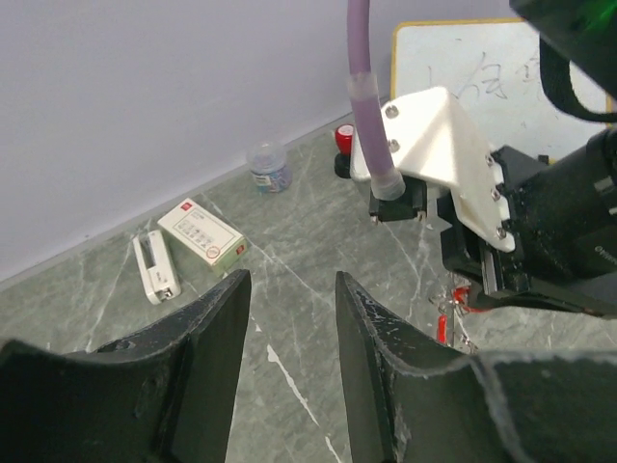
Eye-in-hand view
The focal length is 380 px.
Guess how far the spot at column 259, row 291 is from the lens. 18.4 in
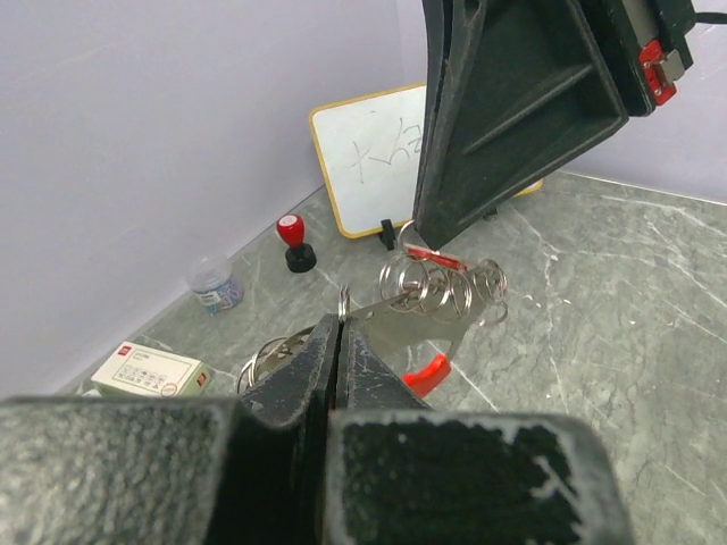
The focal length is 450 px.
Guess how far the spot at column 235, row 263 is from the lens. 25.6 in
